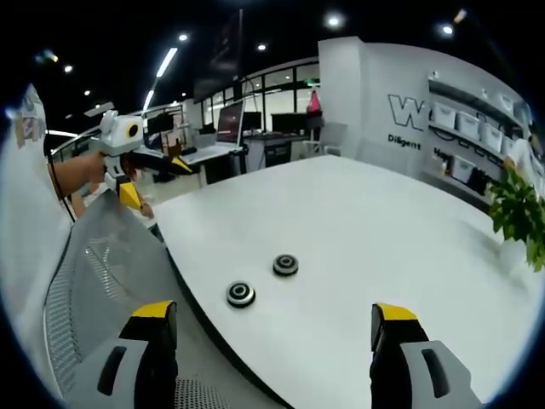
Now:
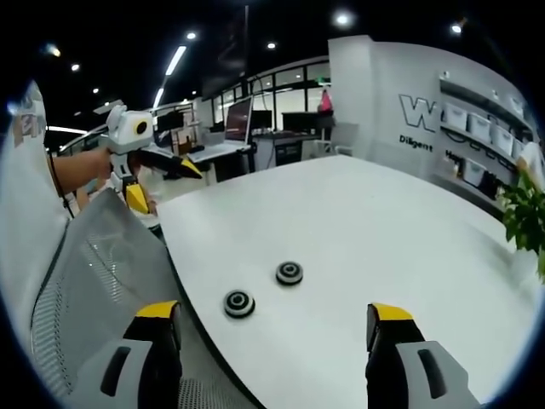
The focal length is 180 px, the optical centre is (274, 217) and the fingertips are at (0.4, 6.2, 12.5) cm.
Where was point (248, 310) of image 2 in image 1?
[249, 300]
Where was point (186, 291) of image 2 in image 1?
[188, 286]
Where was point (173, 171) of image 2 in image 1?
[164, 170]
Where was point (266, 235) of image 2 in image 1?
[261, 232]
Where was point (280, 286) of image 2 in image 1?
[277, 277]
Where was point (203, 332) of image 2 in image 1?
[207, 324]
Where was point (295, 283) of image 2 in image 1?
[291, 273]
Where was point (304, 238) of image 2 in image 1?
[297, 233]
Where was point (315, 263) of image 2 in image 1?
[309, 257]
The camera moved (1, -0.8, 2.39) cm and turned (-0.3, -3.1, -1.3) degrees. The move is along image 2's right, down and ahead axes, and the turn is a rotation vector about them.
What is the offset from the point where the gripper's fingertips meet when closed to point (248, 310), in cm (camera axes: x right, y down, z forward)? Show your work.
Same point in image 1: (249, 300)
Lens distortion: too large to triangulate
Estimated depth ~ 21.6 cm
Right of the camera ~ -3.5 cm
Down from the camera ~ 12.5 cm
Offset = (right, down, depth) - fingertips = (-3.5, 12.5, 21.6) - (0.4, 6.2, 12.5) = (-3.9, 6.3, 9.1) cm
If I closed now, would that point be between the fingertips? no
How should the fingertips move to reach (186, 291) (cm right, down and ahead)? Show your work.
Same point in image 1: (188, 286)
Lens distortion: too large to triangulate
Estimated depth ~ 25.2 cm
Right of the camera ~ -14.3 cm
Down from the camera ~ 12.2 cm
Offset = (right, down, depth) - fingertips = (-14.3, 12.2, 25.2) - (0.4, 6.2, 12.5) = (-14.7, 6.0, 12.7) cm
If I closed now, would that point be between the fingertips? no
